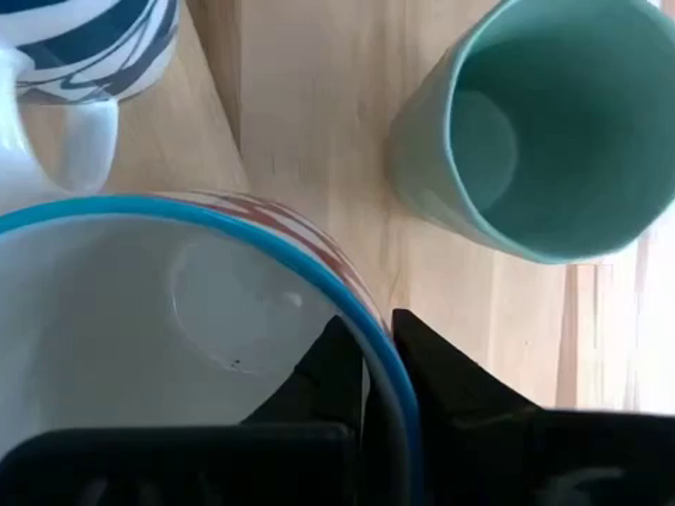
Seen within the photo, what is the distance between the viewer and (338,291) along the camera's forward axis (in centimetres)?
7.0

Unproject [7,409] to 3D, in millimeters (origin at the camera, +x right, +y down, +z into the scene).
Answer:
(-77, 36, 104)

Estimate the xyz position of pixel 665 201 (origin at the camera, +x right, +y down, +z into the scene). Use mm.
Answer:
(108, -17, 152)

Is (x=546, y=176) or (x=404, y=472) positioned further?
(x=546, y=176)

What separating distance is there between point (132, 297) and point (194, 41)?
99 mm

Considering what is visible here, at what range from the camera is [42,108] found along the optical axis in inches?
6.44

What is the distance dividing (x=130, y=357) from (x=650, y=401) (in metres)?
0.292

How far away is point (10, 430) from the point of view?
10.3 cm

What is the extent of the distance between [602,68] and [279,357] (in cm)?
15.7

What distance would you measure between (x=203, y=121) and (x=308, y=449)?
16.3cm

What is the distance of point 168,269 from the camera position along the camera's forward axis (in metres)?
0.152

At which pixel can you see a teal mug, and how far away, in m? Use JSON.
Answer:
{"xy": [560, 127], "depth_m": 0.203}

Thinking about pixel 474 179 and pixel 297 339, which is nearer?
pixel 297 339

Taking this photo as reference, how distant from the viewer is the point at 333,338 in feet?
0.286

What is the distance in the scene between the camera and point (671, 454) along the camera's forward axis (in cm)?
3.6

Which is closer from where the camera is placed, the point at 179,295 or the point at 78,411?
the point at 78,411

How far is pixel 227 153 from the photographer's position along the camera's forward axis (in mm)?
178

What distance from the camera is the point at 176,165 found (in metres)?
0.175
